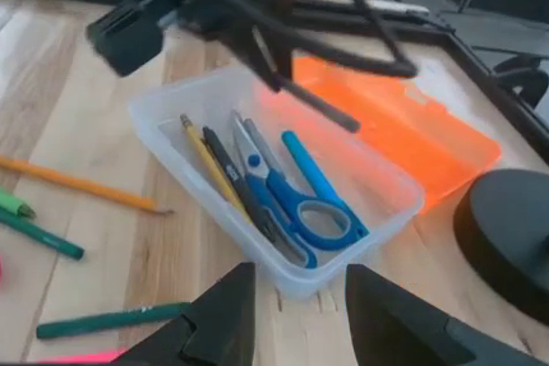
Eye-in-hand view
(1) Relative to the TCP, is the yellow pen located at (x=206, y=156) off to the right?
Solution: No
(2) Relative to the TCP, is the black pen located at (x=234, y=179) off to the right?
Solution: No
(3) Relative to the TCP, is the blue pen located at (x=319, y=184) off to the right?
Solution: Yes
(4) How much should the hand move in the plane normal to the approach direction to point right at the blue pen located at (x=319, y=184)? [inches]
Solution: Right by 1.3 in and down by 1.5 in
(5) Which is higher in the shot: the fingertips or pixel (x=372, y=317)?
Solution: The fingertips
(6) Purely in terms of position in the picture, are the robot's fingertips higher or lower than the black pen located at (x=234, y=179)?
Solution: Lower
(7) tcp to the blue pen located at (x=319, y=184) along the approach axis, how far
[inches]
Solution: 8.2 in
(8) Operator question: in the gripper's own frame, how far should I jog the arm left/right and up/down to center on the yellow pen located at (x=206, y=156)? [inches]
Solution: Left by 2.2 in and down by 0.9 in
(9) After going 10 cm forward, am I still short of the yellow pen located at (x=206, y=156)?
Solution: Yes
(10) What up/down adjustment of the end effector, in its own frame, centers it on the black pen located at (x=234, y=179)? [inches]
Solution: Down by 1.3 in
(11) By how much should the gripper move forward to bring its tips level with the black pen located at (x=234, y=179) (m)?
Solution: 0.201 m
